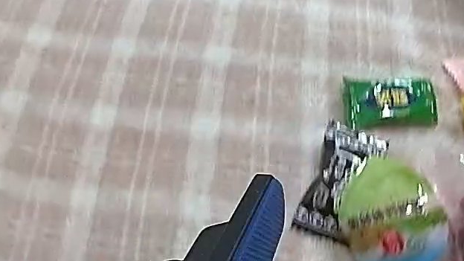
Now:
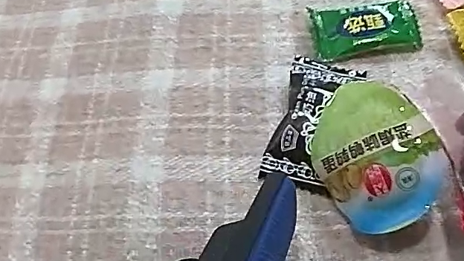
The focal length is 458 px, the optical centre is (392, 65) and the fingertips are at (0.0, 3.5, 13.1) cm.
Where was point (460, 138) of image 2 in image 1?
[462, 213]
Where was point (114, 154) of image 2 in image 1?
[165, 187]
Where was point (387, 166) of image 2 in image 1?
[402, 232]
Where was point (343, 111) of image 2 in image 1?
[370, 182]
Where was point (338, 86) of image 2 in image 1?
[365, 156]
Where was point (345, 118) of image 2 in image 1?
[371, 188]
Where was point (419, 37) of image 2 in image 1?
[436, 115]
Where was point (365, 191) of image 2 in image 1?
[381, 249]
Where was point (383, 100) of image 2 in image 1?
[403, 176]
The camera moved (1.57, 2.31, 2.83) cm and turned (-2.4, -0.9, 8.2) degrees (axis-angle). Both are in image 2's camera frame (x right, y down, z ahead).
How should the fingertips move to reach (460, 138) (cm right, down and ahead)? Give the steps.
In image 1: (462, 213)
Lens distortion: too large to triangulate
Depth by eye: about 13.9 cm
Right of the camera = (x - centre x) * depth / focal length = (460 - 392) * 13.9 / 458 = 2.1 cm
Down from the camera = (y - centre y) * depth / focal length = (138 - 65) * 13.9 / 458 = 2.2 cm
Offset = (right, down, depth) - fingertips = (2.1, 2.2, 13.9) - (0.0, 3.5, 13.1) = (2.1, -1.3, 0.8) cm
Between the fingers? maybe
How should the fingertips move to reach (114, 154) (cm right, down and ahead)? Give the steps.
In image 1: (165, 187)
Lens distortion: too large to triangulate
Depth by eye: about 13.5 cm
Right of the camera: about -9.6 cm
Down from the camera: about 3.1 cm
Offset = (right, down, depth) - fingertips = (-9.6, 3.1, 13.5) - (0.0, 3.5, 13.1) = (-9.6, -0.4, 0.4) cm
Between the fingers? no
